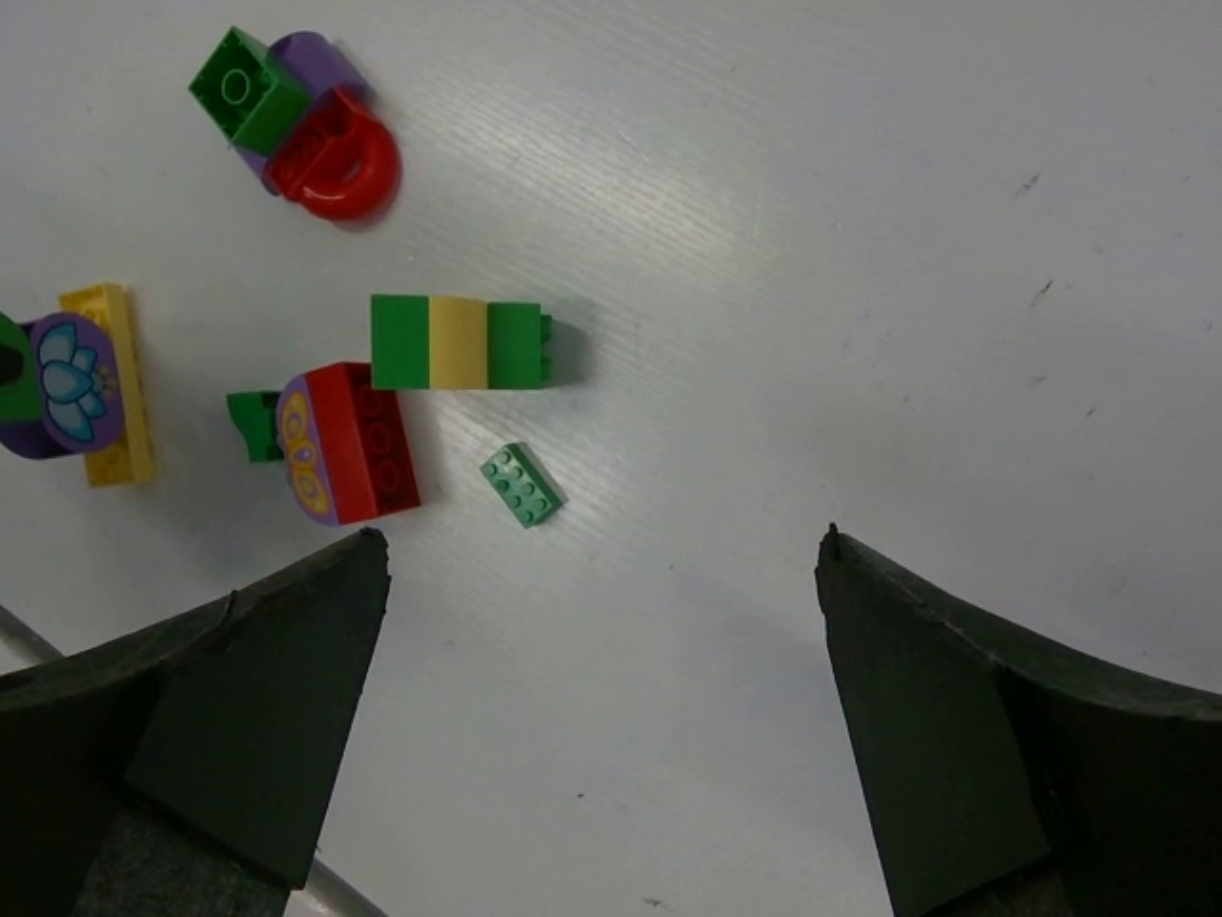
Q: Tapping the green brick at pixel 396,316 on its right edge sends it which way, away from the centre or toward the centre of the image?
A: Away from the centre
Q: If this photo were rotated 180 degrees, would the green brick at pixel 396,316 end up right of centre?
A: Yes
